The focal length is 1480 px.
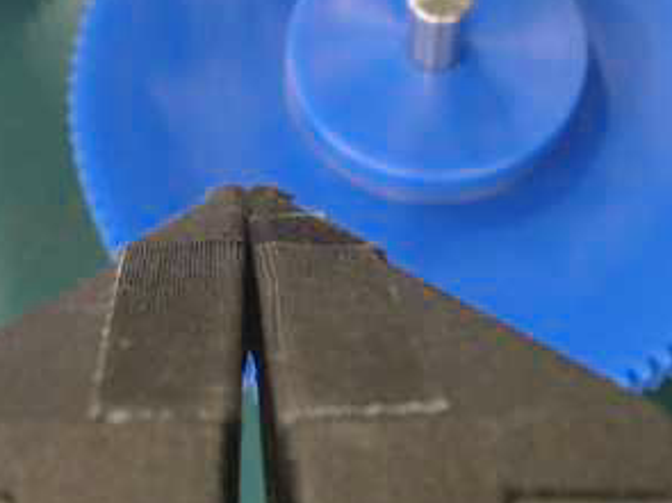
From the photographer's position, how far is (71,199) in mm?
327

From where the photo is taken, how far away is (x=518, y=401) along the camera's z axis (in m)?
0.097

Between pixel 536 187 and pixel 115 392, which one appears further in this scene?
pixel 536 187

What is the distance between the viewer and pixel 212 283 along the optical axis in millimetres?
122

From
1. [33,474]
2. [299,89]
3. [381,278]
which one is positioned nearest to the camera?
[33,474]

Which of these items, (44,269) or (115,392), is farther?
(44,269)

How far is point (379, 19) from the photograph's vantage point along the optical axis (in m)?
0.285

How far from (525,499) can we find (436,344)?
0.024m

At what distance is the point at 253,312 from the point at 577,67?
15.5 cm

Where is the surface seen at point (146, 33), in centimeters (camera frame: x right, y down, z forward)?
(-3.8, -4.4, 29.5)

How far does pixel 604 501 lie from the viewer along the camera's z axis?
0.084 metres

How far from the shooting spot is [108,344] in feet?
0.353

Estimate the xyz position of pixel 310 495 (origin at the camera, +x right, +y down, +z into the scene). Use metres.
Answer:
(-0.002, 0.015, 0.091)

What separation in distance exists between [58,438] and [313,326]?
0.086 ft

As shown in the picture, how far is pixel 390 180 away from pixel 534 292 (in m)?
0.033

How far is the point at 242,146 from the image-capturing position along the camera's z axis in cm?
28.6

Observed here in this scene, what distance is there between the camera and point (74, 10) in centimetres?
34.6

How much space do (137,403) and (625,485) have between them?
0.032 metres

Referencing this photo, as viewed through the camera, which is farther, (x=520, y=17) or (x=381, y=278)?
(x=520, y=17)

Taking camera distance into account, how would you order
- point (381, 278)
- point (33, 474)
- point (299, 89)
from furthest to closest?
point (299, 89)
point (381, 278)
point (33, 474)

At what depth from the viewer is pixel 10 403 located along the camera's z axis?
9.7 cm

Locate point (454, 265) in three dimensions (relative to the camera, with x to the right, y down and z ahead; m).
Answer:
(0.022, 0.002, 0.277)

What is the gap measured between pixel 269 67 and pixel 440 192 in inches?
1.73
